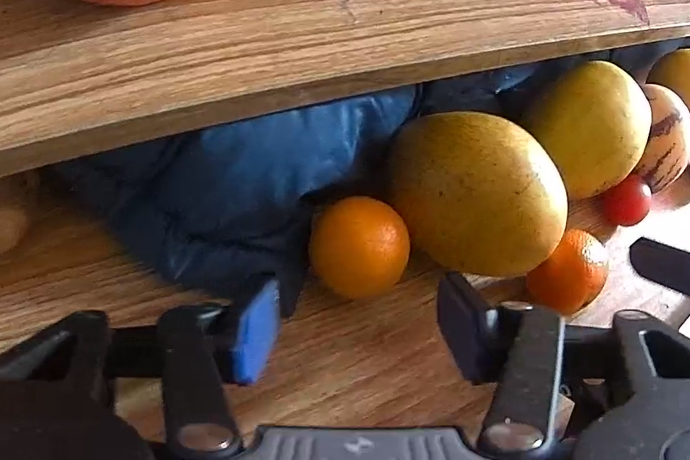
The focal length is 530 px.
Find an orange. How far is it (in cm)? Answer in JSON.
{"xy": [361, 241], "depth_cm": 15.9}
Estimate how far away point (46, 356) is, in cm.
7.7
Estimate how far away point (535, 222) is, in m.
0.165
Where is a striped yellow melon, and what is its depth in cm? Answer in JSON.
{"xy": [669, 145], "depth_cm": 21.6}
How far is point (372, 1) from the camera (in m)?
0.161
